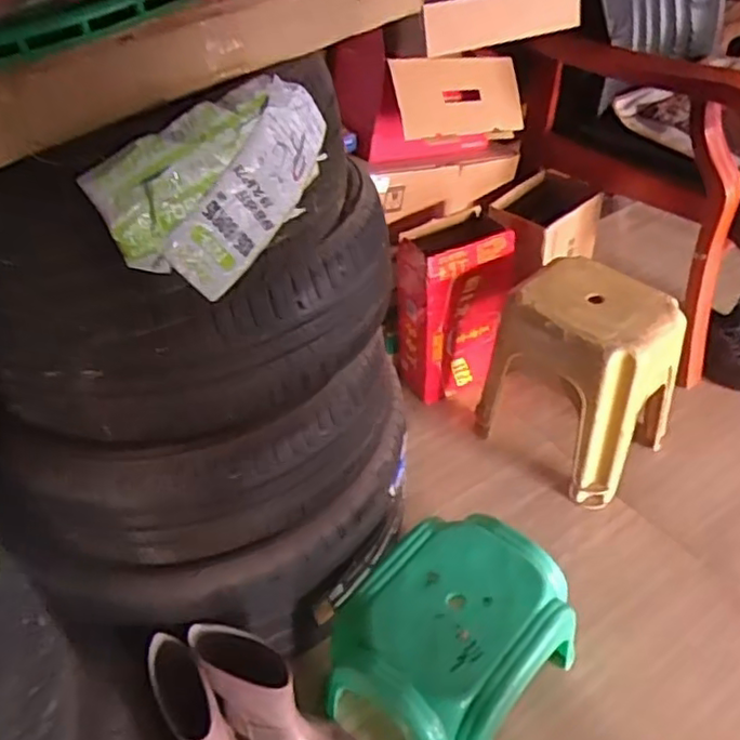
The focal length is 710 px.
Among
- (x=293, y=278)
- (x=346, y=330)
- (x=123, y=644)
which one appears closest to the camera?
(x=293, y=278)

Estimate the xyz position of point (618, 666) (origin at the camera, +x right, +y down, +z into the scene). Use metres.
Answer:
(0.417, 0.499, 1.193)

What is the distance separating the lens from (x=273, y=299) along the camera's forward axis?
78.5cm

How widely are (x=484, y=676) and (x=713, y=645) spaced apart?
51.5 centimetres

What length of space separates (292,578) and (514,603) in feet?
1.081

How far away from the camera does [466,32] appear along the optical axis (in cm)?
125.7

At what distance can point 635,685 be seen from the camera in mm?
1173

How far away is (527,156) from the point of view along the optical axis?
1.648 meters

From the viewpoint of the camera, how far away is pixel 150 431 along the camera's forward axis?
864 mm

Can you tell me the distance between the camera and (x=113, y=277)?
663mm

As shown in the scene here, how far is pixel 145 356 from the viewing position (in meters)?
0.778

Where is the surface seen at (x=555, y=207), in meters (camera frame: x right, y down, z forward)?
(0.472, -0.414, 1.808)

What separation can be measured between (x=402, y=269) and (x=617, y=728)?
0.917 metres

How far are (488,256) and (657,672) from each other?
80.5 centimetres

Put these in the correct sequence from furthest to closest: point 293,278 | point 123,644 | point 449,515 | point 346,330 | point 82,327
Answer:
1. point 449,515
2. point 123,644
3. point 346,330
4. point 293,278
5. point 82,327

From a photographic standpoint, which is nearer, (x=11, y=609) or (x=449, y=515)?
(x=11, y=609)

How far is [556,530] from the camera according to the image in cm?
138.5

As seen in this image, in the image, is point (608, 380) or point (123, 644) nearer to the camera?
point (123, 644)

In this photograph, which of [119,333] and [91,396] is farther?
[91,396]

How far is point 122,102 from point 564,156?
45.97 inches

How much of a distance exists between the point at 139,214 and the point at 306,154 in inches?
8.04

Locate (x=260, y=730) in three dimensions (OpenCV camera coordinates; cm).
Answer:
(-16.4, 53.9, 106.1)

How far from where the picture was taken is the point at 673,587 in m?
1.303
